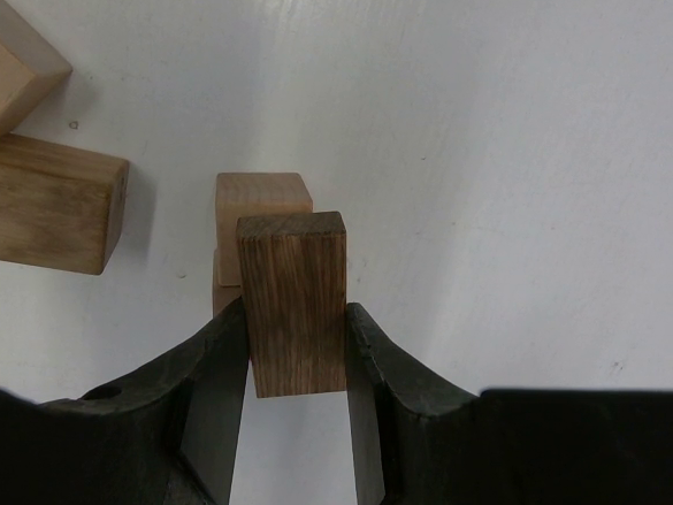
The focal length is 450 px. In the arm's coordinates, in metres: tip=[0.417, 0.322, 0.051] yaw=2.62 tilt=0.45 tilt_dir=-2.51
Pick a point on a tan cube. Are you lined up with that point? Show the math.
Tan cube: pixel (262, 196)
Where the gripper would land: (298, 310)
Gap right in the image ~ -0.009 m
Gap up in the image ~ 0.036 m
Image right, in the arm's axes = (cos(yaw), sin(yaw)) = (cos(2.62), sin(2.62)) = (-0.867, 0.498)
Image up, in the arm's axes = (-sin(yaw), cos(yaw)) = (-0.498, -0.867)
Move = gap right * image right + gap up * image up = -0.009 * (-0.867, 0.498) + 0.036 * (-0.498, -0.867) = (-0.010, -0.036) m
Goal = tip + move = (0.417, 0.322) + (-0.010, -0.036) = (0.407, 0.286) m
Length of the move = sqrt((-0.010)**2 + (-0.036)**2) = 0.037 m
Lined up (within 0.02 m)? 0.037 >= 0.02, so no
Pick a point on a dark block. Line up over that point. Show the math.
Dark block: pixel (293, 297)
Where the gripper would land: (298, 310)
Gap right in the image ~ -0.003 m
Gap up in the image ~ 0.011 m
Image right, in the arm's axes = (cos(yaw), sin(yaw)) = (cos(2.62), sin(2.62)) = (-0.867, 0.498)
Image up, in the arm's axes = (-sin(yaw), cos(yaw)) = (-0.498, -0.867)
Move = gap right * image right + gap up * image up = -0.003 * (-0.867, 0.498) + 0.011 * (-0.498, -0.867) = (-0.003, -0.011) m
Goal = tip + move = (0.417, 0.322) + (-0.003, -0.011) = (0.414, 0.311) m
Length of the move = sqrt((-0.003)**2 + (-0.011)**2) = 0.011 m
Lined up already (within 0.02 m)? 0.011 < 0.02, so yes
